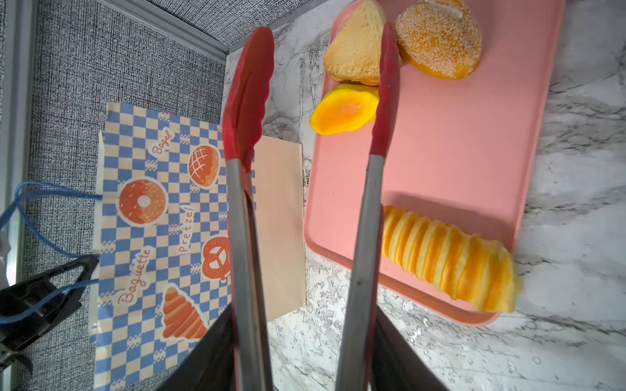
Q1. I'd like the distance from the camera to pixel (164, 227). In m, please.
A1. Looks like 0.258m.

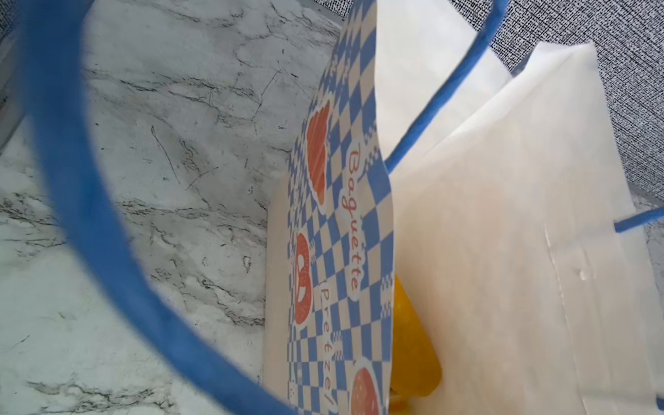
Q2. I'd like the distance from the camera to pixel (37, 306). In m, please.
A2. Looks like 0.292m.

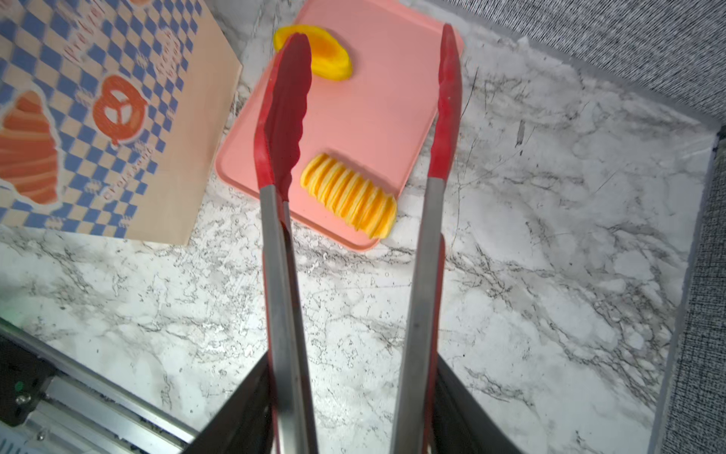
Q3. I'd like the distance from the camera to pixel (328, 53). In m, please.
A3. Looks like 0.373m.

